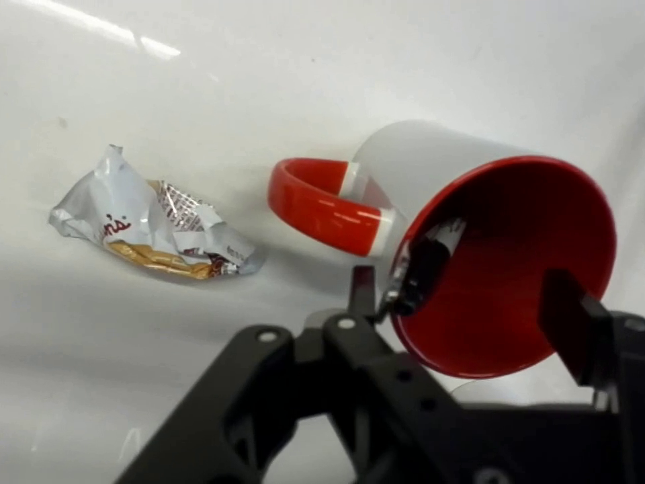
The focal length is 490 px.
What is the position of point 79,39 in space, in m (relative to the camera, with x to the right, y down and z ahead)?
(-0.102, -0.086, 0.220)

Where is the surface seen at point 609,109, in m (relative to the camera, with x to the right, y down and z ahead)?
(0.166, -0.077, 0.272)

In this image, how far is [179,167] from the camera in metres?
0.25

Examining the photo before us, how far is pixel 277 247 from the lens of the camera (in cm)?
27.3

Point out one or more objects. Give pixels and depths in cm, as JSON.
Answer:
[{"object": "marker", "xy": [429, 263], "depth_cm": 17.5}, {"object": "crumpled wrapper", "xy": [152, 218], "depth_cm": 22.4}, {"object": "red-lined mug", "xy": [435, 157], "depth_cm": 18.6}]

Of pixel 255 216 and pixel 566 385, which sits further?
pixel 566 385

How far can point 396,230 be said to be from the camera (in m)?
0.17

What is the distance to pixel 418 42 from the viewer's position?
0.24 m

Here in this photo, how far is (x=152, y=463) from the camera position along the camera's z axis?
8.2 centimetres

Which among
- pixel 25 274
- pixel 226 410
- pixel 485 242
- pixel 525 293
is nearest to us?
pixel 226 410

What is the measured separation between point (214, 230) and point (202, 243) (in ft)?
0.04

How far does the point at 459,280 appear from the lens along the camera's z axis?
225 mm

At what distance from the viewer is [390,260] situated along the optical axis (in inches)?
6.57

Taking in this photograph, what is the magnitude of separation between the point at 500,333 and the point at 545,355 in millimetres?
19

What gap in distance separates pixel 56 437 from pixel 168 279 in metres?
0.12

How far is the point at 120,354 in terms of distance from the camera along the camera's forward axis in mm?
283

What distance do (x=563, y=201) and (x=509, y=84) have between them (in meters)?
0.10

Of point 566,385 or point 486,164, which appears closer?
point 486,164
